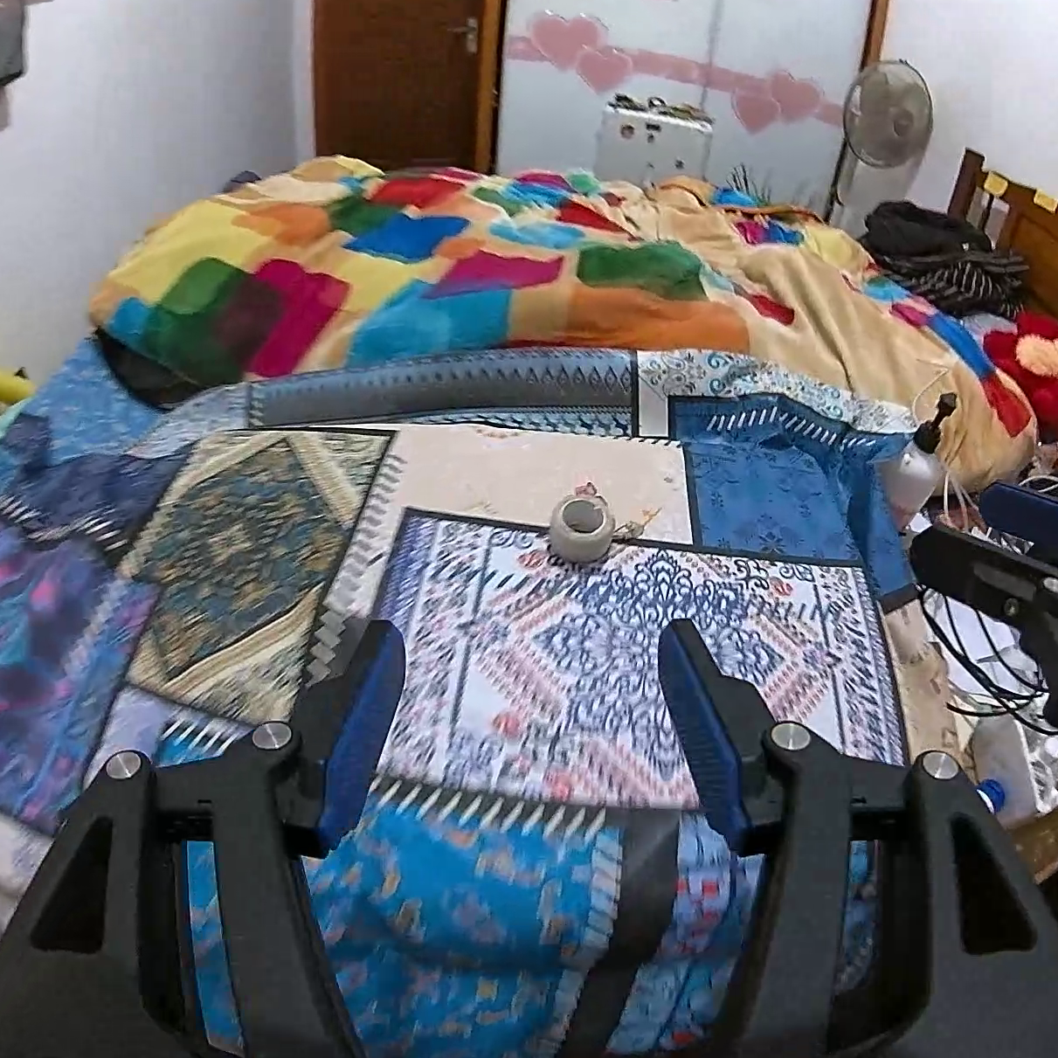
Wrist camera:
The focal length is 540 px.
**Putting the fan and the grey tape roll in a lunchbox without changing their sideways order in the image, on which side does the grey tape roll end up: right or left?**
Left

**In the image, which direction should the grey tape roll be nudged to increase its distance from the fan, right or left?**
Left

